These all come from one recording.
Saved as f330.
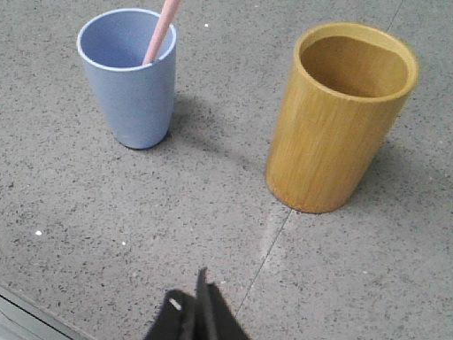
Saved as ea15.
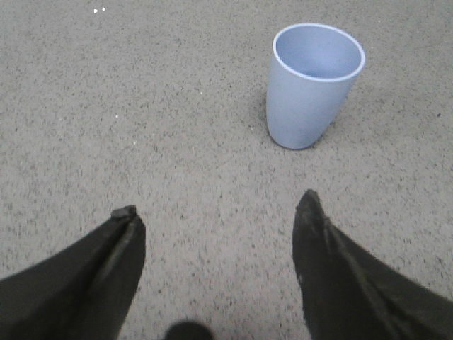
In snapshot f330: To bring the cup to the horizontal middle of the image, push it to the right.
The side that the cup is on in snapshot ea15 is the right.
